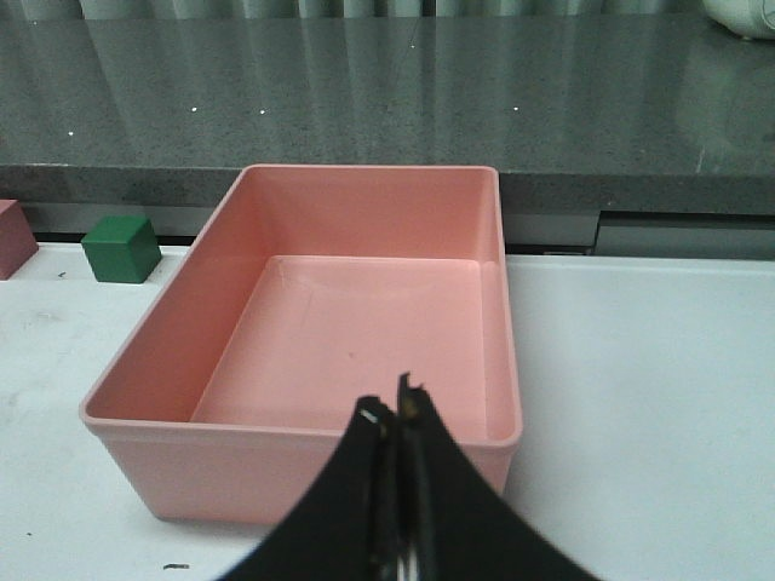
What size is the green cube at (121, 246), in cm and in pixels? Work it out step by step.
True span ≈ 6.5 cm
Opposite edges: (121, 216), (121, 281)
Span in the image = 281 − 216 = 65 px
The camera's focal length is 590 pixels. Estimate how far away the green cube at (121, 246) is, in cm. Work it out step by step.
Distance from the camera = focal length × true span ÷ span in the image = 590 × 6.5 ÷ 65 = 59.0 cm
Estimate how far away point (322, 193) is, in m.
0.571
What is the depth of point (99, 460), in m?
0.427
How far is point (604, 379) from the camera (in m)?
0.468
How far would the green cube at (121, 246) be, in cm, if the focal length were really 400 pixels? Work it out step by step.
Distance from the camera = focal length × true span ÷ span in the image = 400 × 6.5 ÷ 65 = 40.0 cm
